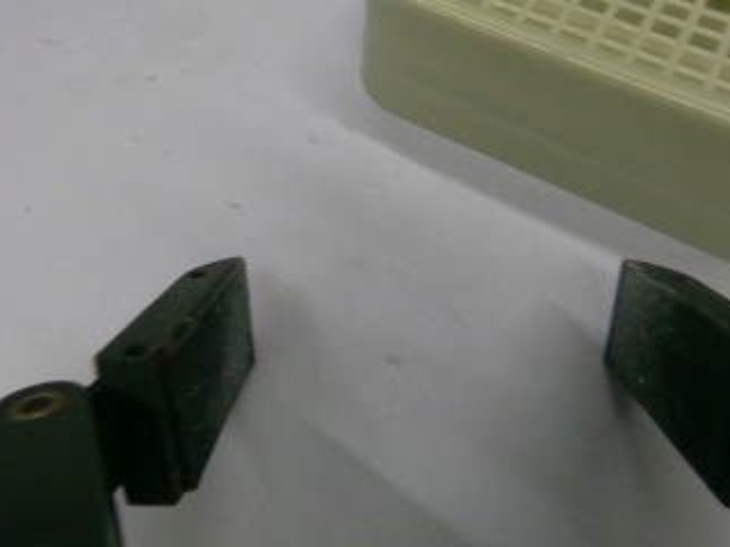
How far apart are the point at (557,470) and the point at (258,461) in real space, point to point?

0.056 m

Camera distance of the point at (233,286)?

0.085 m

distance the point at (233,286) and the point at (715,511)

0.095 m

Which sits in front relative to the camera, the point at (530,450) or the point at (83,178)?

The point at (530,450)

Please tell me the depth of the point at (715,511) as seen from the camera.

0.087 m

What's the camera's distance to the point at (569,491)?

0.089 m

